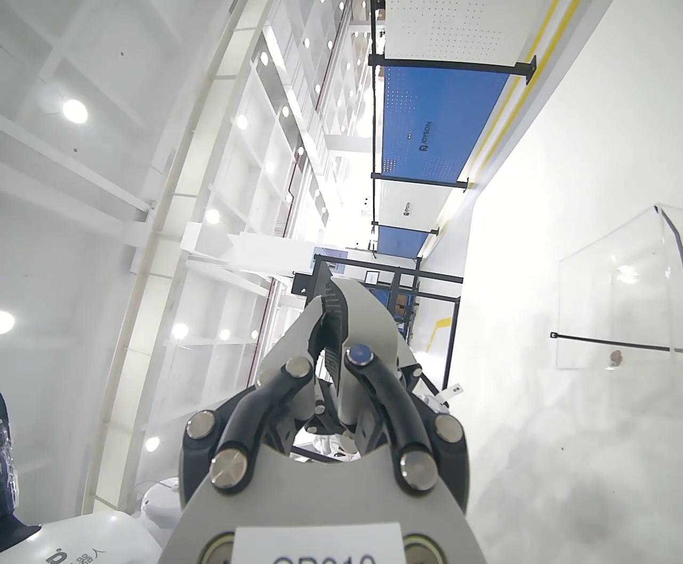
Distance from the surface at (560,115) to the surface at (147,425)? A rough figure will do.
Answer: ~4.0 m
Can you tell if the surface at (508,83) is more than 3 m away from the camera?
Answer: No
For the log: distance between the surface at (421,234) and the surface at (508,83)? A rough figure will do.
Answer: ~1.4 m
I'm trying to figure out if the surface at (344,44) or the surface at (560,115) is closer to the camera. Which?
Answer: The surface at (560,115)
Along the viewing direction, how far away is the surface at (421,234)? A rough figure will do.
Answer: ~2.7 m
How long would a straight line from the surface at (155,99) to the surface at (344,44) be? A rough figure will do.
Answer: ~4.1 m
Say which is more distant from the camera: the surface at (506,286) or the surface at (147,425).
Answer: The surface at (147,425)
